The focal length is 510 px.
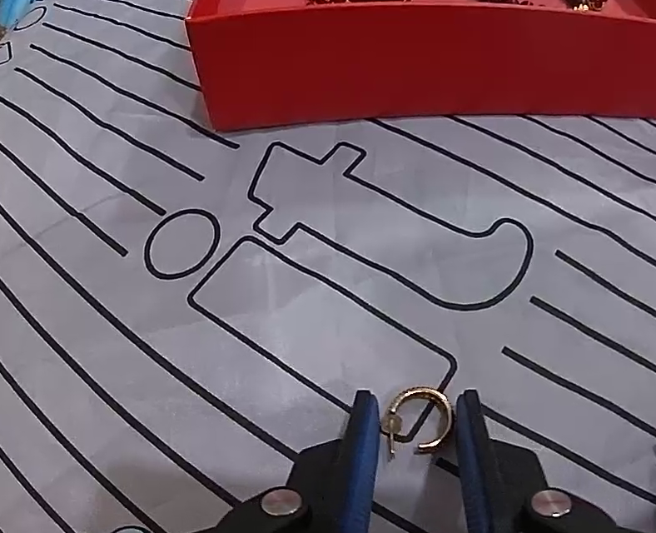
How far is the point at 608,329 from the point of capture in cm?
13.3

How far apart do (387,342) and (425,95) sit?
0.297ft

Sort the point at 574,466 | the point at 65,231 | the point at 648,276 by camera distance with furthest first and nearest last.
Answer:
1. the point at 65,231
2. the point at 648,276
3. the point at 574,466

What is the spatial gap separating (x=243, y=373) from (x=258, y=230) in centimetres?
4.7

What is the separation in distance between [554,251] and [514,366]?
0.04 m

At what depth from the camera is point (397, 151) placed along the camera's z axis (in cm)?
17.4

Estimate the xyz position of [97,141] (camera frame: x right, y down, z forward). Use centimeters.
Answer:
(-9.4, -4.9, 18.8)

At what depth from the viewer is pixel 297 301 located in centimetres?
14.5

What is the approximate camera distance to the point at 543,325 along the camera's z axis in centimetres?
13.6

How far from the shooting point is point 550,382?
0.416ft

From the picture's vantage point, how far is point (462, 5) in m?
0.14

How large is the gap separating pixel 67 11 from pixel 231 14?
196 mm

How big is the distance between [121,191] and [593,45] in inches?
6.83

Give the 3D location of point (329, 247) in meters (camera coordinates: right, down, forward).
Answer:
(0.000, -0.006, 0.154)

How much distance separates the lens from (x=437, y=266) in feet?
0.49

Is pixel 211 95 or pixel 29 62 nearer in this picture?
pixel 211 95

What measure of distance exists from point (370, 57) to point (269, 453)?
123 millimetres

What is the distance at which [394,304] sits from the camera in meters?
0.14

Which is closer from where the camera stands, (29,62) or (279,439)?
(279,439)

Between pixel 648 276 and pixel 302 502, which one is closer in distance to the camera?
pixel 302 502

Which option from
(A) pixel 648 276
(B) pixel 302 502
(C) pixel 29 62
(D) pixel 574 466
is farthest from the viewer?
(C) pixel 29 62

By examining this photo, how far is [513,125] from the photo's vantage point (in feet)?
0.59

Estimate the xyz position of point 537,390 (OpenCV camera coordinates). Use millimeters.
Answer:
(55, 33, 126)
